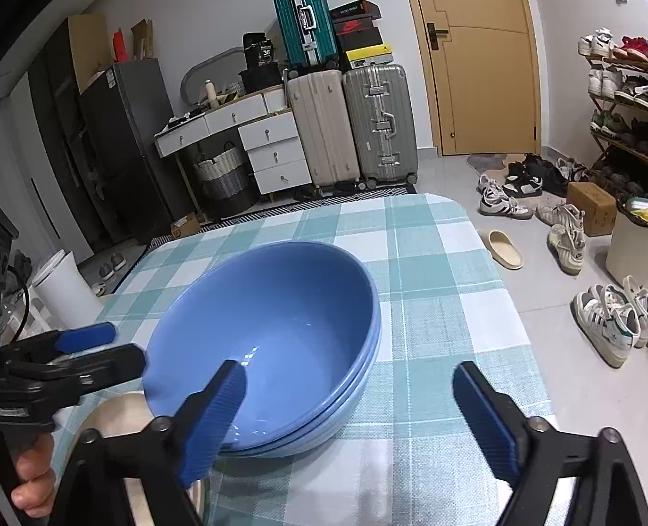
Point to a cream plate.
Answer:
(115, 414)

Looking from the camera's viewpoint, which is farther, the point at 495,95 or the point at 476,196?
the point at 495,95

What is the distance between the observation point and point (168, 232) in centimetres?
220.5

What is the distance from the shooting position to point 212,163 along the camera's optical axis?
1859 millimetres

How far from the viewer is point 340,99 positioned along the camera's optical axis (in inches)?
61.47

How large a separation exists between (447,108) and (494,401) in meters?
2.485

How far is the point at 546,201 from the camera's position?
4.283ft

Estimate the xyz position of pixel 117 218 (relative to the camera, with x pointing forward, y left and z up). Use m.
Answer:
(2.293, 2.042, 0.476)

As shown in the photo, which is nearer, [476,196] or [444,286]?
[444,286]

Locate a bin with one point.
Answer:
(633, 244)

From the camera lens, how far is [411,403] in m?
0.224

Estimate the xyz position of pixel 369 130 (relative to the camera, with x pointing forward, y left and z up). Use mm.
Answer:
(1655, -267, 829)

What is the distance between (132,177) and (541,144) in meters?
3.620

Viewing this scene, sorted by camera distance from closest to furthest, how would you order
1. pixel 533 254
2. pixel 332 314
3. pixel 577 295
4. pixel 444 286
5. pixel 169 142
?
pixel 332 314
pixel 444 286
pixel 577 295
pixel 533 254
pixel 169 142

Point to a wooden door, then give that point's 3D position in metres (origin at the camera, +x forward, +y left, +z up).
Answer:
(483, 56), at (1.639, -1.225, 1.731)

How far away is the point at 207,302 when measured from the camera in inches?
9.99

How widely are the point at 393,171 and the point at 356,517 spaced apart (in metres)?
1.880

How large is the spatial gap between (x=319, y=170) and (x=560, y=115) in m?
2.174

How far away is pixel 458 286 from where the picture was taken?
319 millimetres

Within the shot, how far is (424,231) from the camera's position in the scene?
427 millimetres
